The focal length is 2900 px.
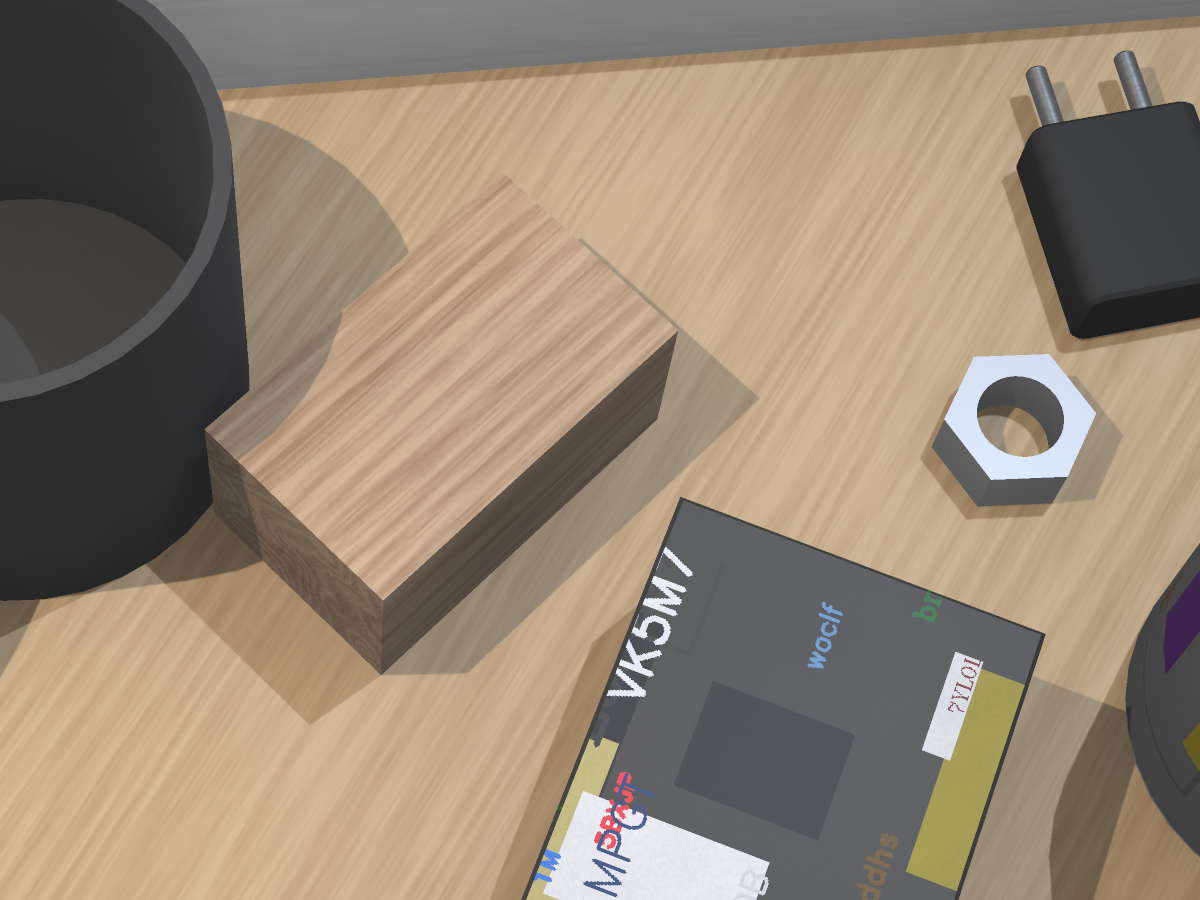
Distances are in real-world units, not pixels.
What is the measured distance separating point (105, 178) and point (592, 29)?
0.102 meters

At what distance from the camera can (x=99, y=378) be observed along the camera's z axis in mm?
463

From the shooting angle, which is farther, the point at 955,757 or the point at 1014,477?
the point at 1014,477

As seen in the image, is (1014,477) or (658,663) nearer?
(658,663)

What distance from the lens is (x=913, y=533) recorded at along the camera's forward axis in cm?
55.6

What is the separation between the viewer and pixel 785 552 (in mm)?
501

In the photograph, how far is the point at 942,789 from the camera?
0.486 metres

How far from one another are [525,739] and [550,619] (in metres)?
0.024

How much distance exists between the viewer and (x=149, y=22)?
485mm

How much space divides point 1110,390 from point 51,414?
0.216 meters

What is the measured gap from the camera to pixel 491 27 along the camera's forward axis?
0.574m

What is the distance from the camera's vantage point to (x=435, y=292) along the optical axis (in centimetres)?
52.4

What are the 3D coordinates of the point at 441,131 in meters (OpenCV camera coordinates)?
(-0.032, -0.064, 0.582)

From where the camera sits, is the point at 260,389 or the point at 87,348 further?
the point at 87,348

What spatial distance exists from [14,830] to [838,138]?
21.4cm

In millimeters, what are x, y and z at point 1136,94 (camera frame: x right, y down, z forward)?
(108, -72, 585)

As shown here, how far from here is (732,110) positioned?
0.590 meters
